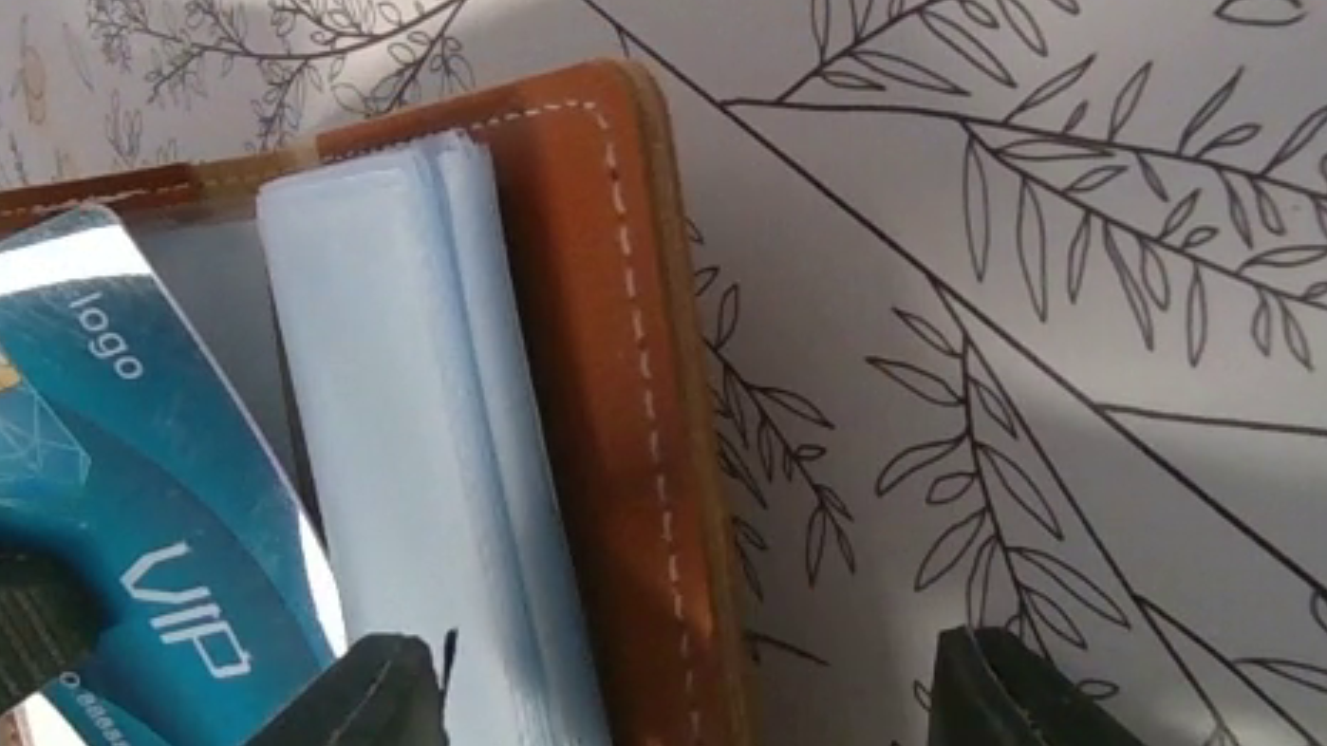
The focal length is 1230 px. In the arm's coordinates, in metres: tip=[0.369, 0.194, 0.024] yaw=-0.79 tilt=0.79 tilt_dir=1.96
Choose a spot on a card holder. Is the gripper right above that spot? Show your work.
Card holder: at (576, 129)
Going straight down, the gripper lands at: (720, 686)
Offset right in the image: about -0.008 m
Offset up in the image: about 0.045 m
Image right, in the arm's axes = (cos(yaw), sin(yaw)) = (cos(-0.79), sin(-0.79)) = (0.704, -0.710)
Image up, in the arm's axes = (-sin(yaw), cos(yaw)) = (0.710, 0.704)
Move = offset right * image right + offset up * image up = -0.008 * (0.704, -0.710) + 0.045 * (0.710, 0.704) = (0.026, 0.037) m
Goal = tip + move = (0.369, 0.194) + (0.026, 0.037) = (0.395, 0.231) m
Length of the move = sqrt(0.026^2 + 0.037^2) = 0.045 m
Lined up (within 0.02 m)? 0.045 >= 0.02, so no
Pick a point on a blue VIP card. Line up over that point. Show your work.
Blue VIP card: at (4, 408)
Going straight down, the gripper lands at: (720, 686)
Offset right in the image: about -0.092 m
Offset up in the image: about 0.009 m
Image right, in the arm's axes = (cos(yaw), sin(yaw)) = (cos(-0.79), sin(-0.79)) = (0.704, -0.710)
Image up, in the arm's axes = (-sin(yaw), cos(yaw)) = (0.710, 0.704)
Move = offset right * image right + offset up * image up = -0.092 * (0.704, -0.710) + 0.009 * (0.710, 0.704) = (-0.058, 0.072) m
Goal = tip + move = (0.369, 0.194) + (-0.058, 0.072) = (0.311, 0.266) m
Length of the move = sqrt((-0.058)^2 + 0.072^2) = 0.092 m
Lined up before the move (within 0.02 m)? 0.092 >= 0.02, so no
